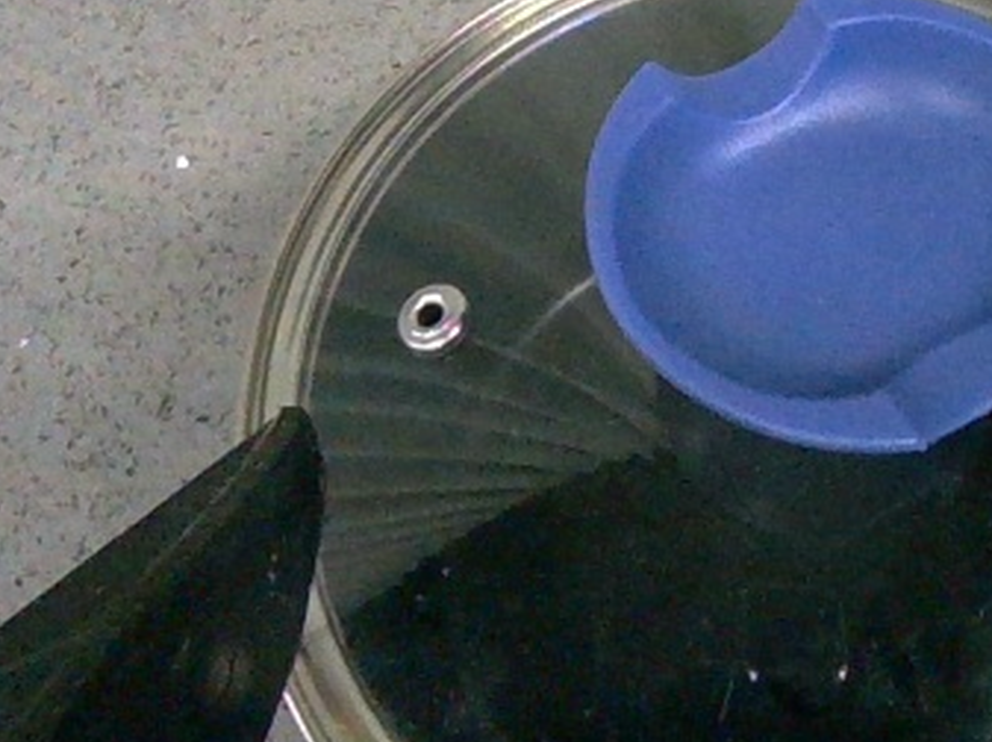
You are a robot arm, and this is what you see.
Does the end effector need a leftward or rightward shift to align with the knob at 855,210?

To bring the tool in line with the knob at 855,210, nudge it right.

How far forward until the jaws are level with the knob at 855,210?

The knob at 855,210 lies ahead of the gripper tips, along the gripper axis, by 1.6 inches.

